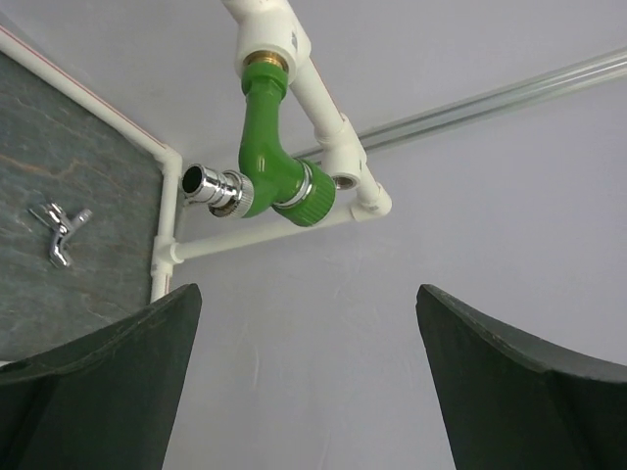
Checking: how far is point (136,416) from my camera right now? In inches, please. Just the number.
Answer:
3.7
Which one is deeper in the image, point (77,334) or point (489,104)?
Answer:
point (489,104)
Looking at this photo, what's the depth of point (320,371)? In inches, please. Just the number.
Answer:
19.6
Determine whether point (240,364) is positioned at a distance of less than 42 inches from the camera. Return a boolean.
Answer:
true
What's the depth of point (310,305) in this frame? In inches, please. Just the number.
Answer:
21.9
